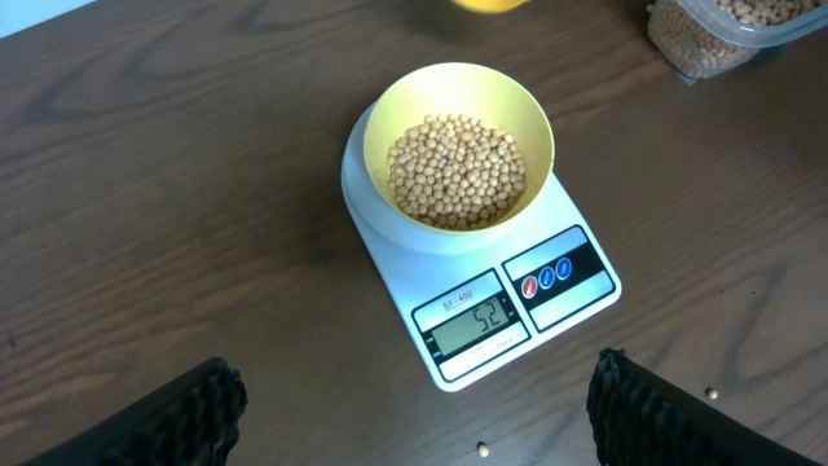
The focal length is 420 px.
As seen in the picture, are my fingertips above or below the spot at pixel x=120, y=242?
In the picture, the fingertips are below the spot at pixel x=120, y=242.

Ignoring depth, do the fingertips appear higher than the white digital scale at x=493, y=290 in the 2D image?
No.

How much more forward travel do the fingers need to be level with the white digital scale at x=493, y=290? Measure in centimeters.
17.8 centimeters along the approach axis.

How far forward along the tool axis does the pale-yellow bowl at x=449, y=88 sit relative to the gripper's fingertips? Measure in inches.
The pale-yellow bowl at x=449, y=88: 9.3 inches.

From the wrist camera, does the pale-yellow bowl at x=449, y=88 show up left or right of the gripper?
My answer: right.

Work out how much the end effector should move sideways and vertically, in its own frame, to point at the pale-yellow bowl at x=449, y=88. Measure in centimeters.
Move the gripper 2.3 centimeters right and 3.4 centimeters up.

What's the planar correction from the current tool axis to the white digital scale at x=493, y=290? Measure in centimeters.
Shift 5.4 centimeters right and 9.4 centimeters down.

